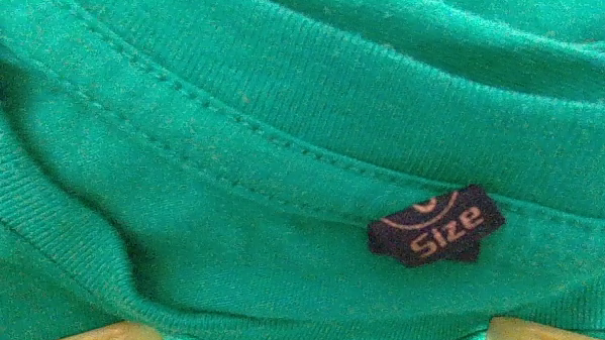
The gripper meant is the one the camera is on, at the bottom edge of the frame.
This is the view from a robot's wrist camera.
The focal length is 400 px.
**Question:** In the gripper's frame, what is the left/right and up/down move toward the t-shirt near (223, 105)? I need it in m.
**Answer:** 0.020 left; 0.054 up

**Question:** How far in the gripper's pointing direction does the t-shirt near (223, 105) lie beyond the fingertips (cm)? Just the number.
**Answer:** 0.7

